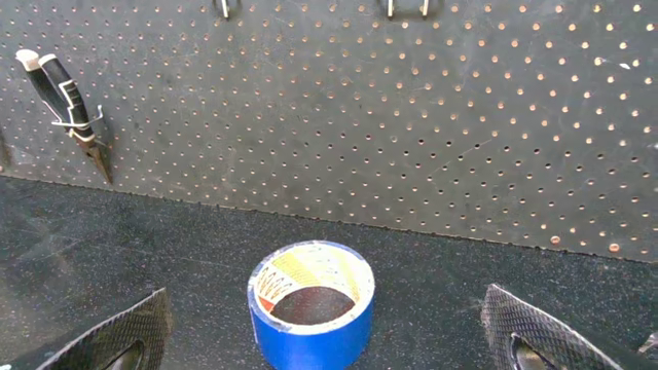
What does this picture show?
A blue roll of tape stands on a dark speckled surface between two gripper fingers, with a pegboard behind it.

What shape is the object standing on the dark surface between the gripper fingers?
A short, hollow cylinder

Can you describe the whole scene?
A dark speckled work surface runs up to a grey pegboard full of small holes, where a pair of pliers with black and white handles hangs on the left. A blue roll of tape with a pale, printed inner core stands on the surface. Two textured gripper fingers reach in from the lower left and lower right.

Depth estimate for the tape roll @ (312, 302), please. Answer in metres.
approximately 0.29 m

